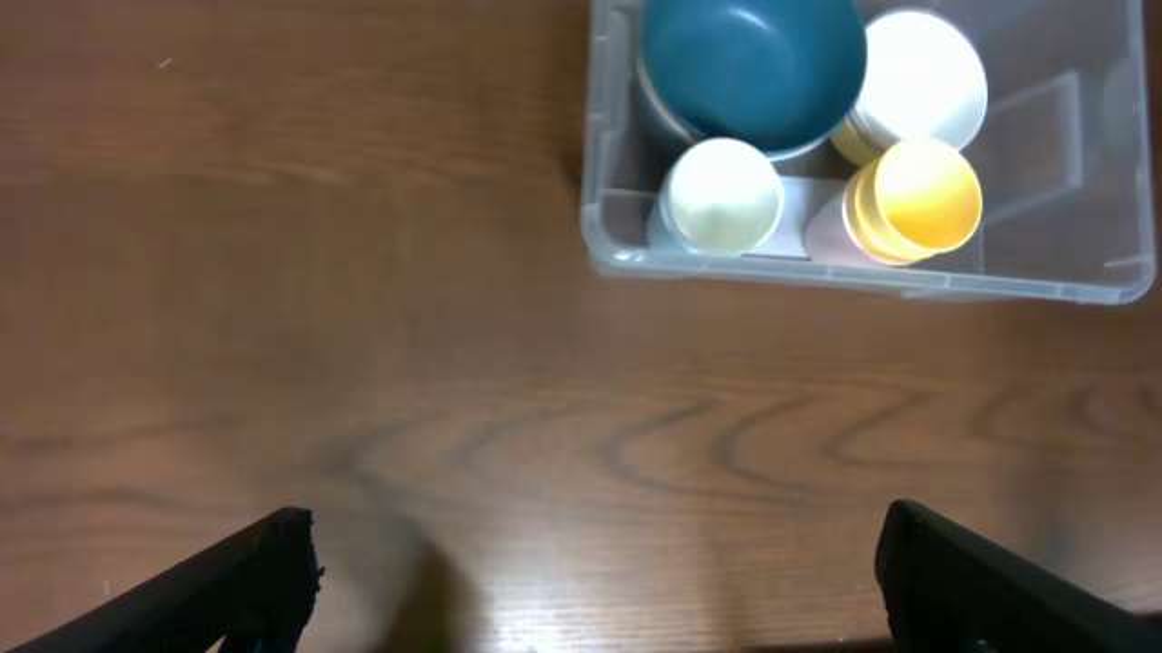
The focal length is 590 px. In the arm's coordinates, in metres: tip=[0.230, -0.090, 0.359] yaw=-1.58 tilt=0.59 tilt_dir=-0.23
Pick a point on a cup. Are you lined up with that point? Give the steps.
Cup: at (716, 214)
Going straight down, the gripper lands at: (512, 424)
Gap right in the image ≈ 0.126 m
Gap up in the image ≈ 0.141 m
Image right, in the arm's axes = (cos(yaw), sin(yaw)) = (cos(-1.58), sin(-1.58)) = (-0.009, -1.000)
Image up, in the arm's axes = (-sin(yaw), cos(yaw)) = (1.000, -0.009)
Move = gap right * image right + gap up * image up = 0.126 * (-0.009, -1.000) + 0.141 * (1.000, -0.009) = (0.140, -0.127) m
Target = tip + move = (0.230, -0.090) + (0.140, -0.127) = (0.370, -0.217) m
Length of the move = sqrt(0.140^2 + (-0.127)^2) = 0.189 m
Lined up (within 0.02 m)? 0.189 >= 0.02, so no
